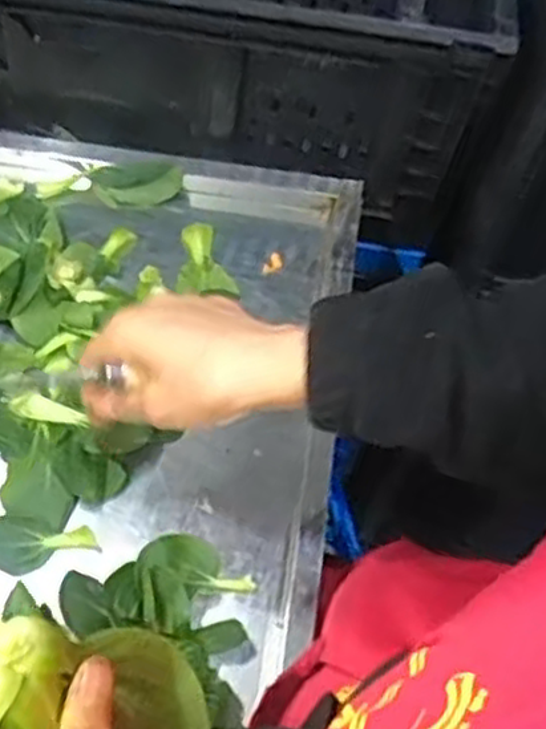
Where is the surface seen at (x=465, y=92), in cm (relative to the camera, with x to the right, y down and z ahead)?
(13.8, -20.0, 69.1)

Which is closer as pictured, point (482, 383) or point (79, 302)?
point (482, 383)

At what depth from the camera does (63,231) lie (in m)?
0.712

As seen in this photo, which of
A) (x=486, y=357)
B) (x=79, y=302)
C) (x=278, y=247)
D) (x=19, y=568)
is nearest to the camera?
(x=486, y=357)

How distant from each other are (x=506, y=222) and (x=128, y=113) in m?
0.312

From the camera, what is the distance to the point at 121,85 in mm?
717

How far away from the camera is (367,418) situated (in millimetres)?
435

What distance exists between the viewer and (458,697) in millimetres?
274

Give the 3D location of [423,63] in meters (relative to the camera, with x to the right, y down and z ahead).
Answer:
(0.104, -0.214, 0.666)

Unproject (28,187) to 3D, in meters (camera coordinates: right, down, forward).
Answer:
(-0.208, -0.151, 0.752)

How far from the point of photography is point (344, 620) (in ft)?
1.644

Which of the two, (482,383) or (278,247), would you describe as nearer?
(482,383)

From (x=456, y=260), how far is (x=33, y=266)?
14.80 inches

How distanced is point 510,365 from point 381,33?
333 mm

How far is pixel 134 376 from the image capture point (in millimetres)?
493

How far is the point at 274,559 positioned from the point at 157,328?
0.206m

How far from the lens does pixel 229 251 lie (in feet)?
2.357

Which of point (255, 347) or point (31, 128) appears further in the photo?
point (31, 128)

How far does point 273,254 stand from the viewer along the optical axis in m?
0.725

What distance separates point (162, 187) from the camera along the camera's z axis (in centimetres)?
74.4

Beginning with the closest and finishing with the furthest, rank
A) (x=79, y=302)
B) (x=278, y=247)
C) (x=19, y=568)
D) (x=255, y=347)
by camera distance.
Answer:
(x=255, y=347) < (x=19, y=568) < (x=79, y=302) < (x=278, y=247)

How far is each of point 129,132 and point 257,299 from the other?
0.617 feet

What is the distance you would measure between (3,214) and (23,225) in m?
0.019
